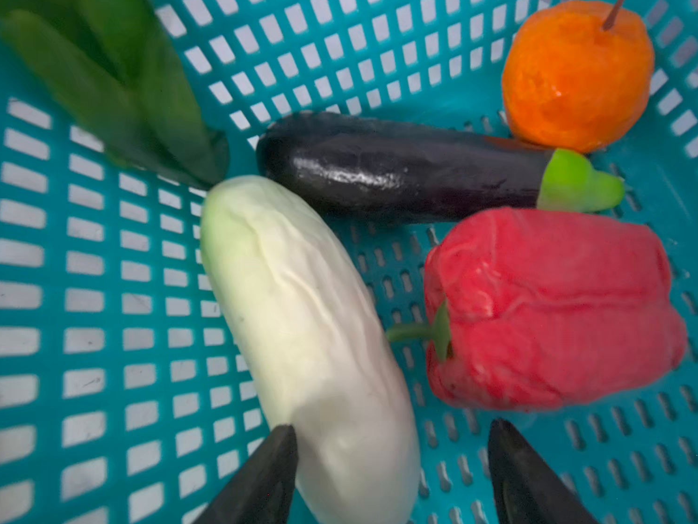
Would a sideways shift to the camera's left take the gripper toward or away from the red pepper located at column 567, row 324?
Away from.
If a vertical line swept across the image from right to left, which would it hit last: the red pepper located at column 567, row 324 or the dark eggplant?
The dark eggplant.
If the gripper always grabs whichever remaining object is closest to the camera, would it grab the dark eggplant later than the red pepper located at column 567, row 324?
Yes.
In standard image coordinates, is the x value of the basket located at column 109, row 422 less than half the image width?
Yes.
